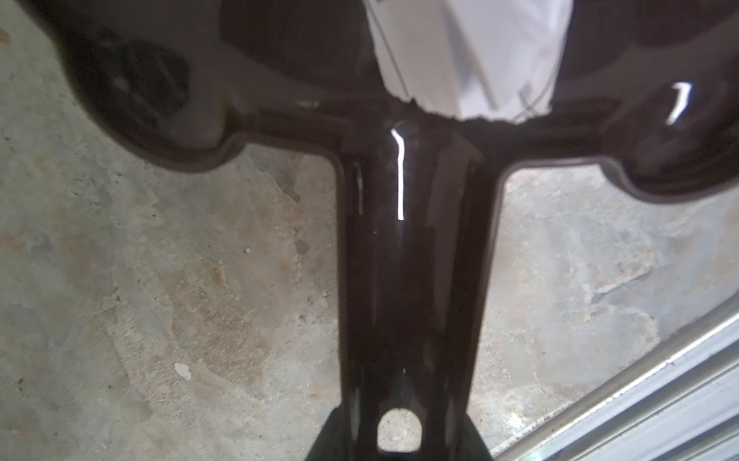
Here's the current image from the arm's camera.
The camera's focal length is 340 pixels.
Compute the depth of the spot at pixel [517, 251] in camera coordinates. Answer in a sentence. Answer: From the viewpoint of this photo, the spot at pixel [517, 251] is 105 mm away.
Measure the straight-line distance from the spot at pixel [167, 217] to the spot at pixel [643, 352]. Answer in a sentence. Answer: The segment joining the spot at pixel [167, 217] and the spot at pixel [643, 352] has a length of 169 mm.
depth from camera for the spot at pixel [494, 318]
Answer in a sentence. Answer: The distance between the lens and the spot at pixel [494, 318] is 116 mm.
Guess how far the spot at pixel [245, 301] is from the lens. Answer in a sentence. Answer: In this image, the depth of the spot at pixel [245, 301] is roughly 128 mm.
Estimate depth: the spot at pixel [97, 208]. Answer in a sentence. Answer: From the viewpoint of this photo, the spot at pixel [97, 208] is 121 mm away.
